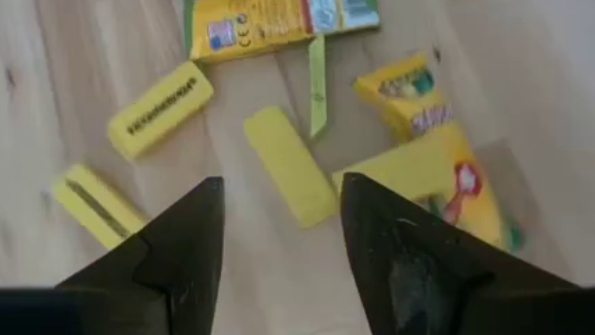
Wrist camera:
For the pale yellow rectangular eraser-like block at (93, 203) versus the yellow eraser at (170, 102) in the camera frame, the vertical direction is down.
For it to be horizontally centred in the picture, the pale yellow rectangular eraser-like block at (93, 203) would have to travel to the right.
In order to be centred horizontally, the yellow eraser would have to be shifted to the right.
